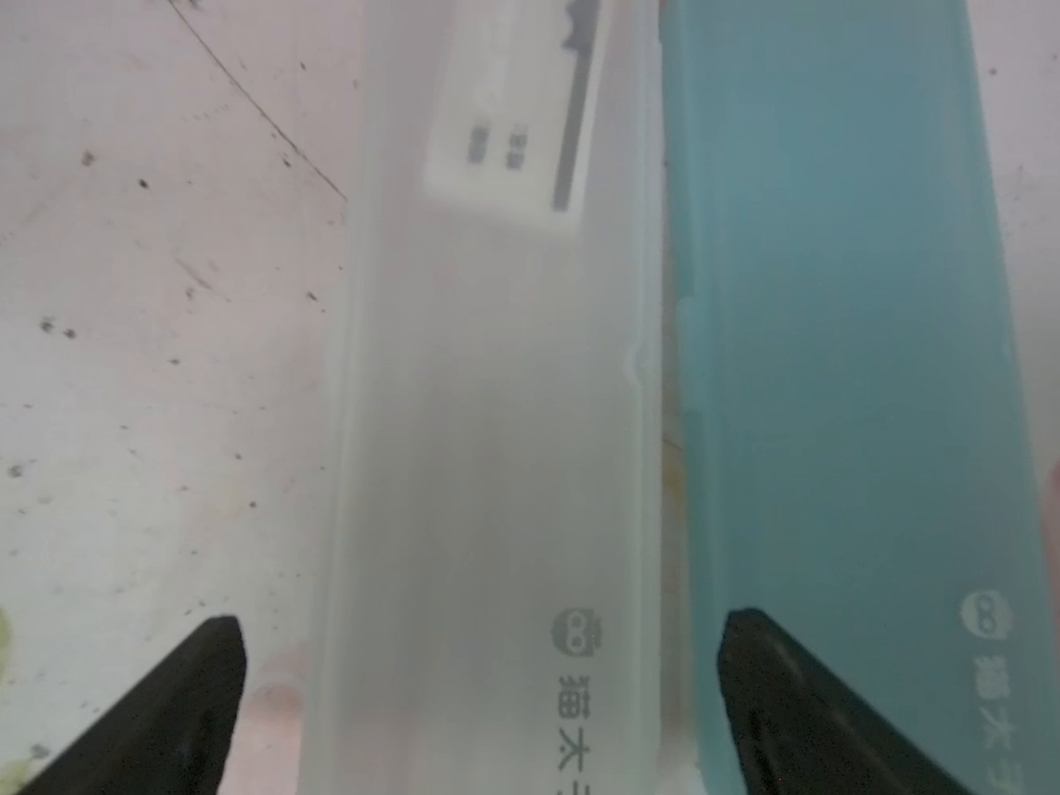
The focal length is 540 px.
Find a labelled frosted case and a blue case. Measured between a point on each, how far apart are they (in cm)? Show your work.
Labelled frosted case: at (486, 620), depth ≈ 13.1 cm
Blue case: at (859, 461), depth ≈ 12.1 cm
Gap in the image plane ≈ 9.2 cm
Depth gap = 13.1 − 12.1 = 1.0 cm
Distance = √(gap in the image plane² + depth gap²) = √(9.2² + 1.0²) = 9.3 cm
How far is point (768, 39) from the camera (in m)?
0.135
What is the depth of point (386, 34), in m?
0.152
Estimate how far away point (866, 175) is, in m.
0.130
